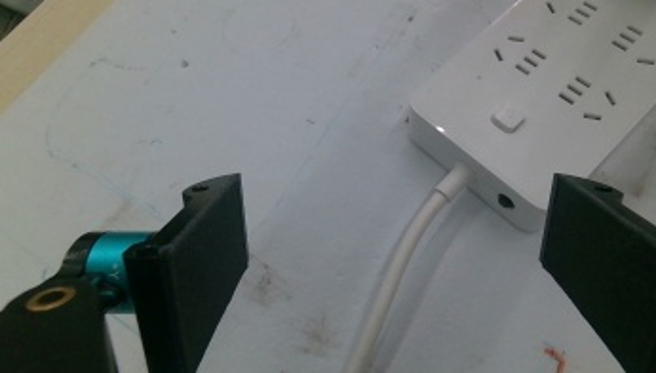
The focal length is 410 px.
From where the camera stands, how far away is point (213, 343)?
19.7 cm

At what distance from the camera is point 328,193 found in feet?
0.719

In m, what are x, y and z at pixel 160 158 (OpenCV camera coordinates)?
(-0.098, -0.016, 0.249)

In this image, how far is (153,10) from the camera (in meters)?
0.308

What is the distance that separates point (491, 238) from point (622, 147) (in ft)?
0.278

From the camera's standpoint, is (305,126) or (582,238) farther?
(305,126)

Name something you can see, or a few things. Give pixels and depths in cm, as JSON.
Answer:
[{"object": "white power strip", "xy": [563, 71], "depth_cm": 19.1}]

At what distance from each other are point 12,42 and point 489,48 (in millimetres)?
363

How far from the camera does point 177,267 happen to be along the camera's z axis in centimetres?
7.4

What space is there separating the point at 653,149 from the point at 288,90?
0.201m

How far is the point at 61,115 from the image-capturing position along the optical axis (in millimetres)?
280

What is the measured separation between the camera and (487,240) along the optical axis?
0.193 meters

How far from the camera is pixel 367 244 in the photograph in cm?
20.3

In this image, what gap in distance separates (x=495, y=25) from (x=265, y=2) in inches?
6.26

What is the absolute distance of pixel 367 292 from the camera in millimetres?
194

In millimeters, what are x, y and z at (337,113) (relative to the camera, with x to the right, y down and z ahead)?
(6, -42, 240)

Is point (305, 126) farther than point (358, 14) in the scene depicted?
No
